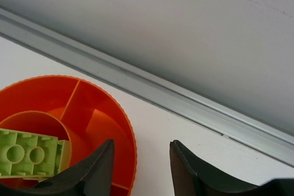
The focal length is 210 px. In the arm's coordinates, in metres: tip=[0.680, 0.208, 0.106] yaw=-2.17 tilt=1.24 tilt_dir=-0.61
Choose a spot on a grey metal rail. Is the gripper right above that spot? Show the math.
Grey metal rail: at (184, 97)
Where the gripper would land: (140, 166)
Error right in the image ≈ 0.064 m
Error up in the image ≈ 0.099 m
Image right, in the arm's axes = (cos(yaw), sin(yaw)) = (cos(-2.17), sin(-2.17)) = (-0.564, -0.826)
Image up, in the arm's axes = (-sin(yaw), cos(yaw)) = (0.826, -0.564)
Move = error right × image right + error up × image up = 0.064 × (-0.564, -0.826) + 0.099 × (0.826, -0.564) = (0.046, -0.109) m
Target = tip + move = (0.680, 0.208) + (0.046, -0.109) = (0.726, 0.099) m
Distance to move = √(0.046² + (-0.109)²) = 0.118 m
Lined up (within 0.02 m)? 0.118 ≥ 0.02, so no
